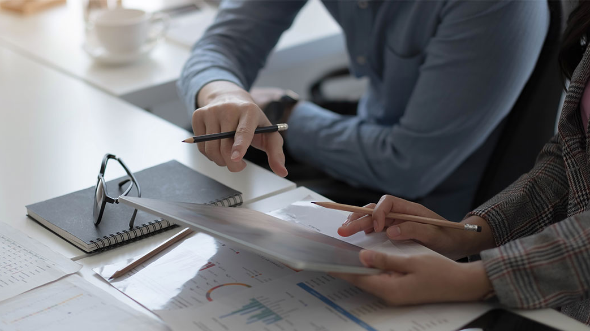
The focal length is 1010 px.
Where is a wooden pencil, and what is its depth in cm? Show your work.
Pixel: (400, 216)
Edges: (312, 202), (481, 229)
Span in the image = √((481 - 312)² + (229 - 202)²) = 171 px
True span ≈ 16.4 cm
Depth = focal length × true span / span in the image = 1010 × 16.4 / 171 = 96.9 cm
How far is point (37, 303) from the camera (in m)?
0.91
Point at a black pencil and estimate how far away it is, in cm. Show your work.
Pixel: (232, 134)
Edges: (182, 141), (288, 126)
Span in the image = √((288 - 182)² + (141 - 126)²) = 107 px
True span ≈ 11.3 cm
Depth = focal length × true span / span in the image = 1010 × 11.3 / 107 = 106.7 cm
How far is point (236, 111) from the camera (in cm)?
108.7
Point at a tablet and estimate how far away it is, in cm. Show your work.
Pixel: (261, 235)
Edges: (121, 196), (379, 272)
Span in the image = √((379 - 121)² + (272 - 196)²) = 269 px
True span ≈ 23.8 cm
Depth = focal length × true span / span in the image = 1010 × 23.8 / 269 = 89.4 cm
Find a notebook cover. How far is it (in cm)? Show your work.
Pixel: (120, 215)
Edges: (34, 219), (240, 192)
Span in the image = √((240 - 34)² + (219 - 192)²) = 208 px
True span ≈ 21.7 cm
Depth = focal length × true span / span in the image = 1010 × 21.7 / 208 = 105.4 cm
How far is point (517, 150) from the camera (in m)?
1.31
